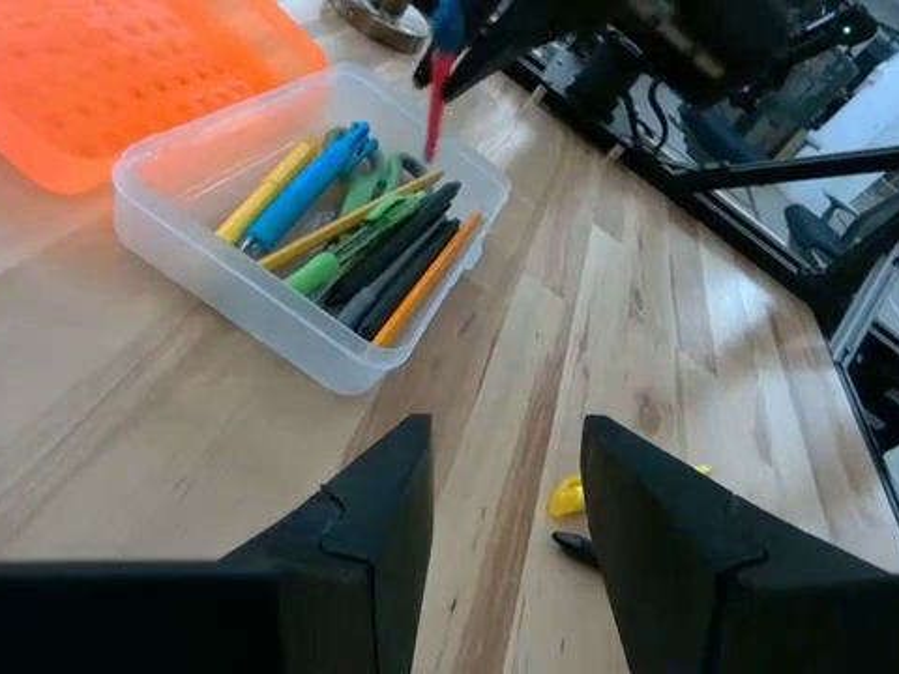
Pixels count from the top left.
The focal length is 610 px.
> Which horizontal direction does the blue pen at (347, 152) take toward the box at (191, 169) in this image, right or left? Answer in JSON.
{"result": "left"}
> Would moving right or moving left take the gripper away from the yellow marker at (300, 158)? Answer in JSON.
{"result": "right"}
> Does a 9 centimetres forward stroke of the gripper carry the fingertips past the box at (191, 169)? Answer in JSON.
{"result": false}
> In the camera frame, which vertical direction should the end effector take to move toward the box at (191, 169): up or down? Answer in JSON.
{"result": "up"}
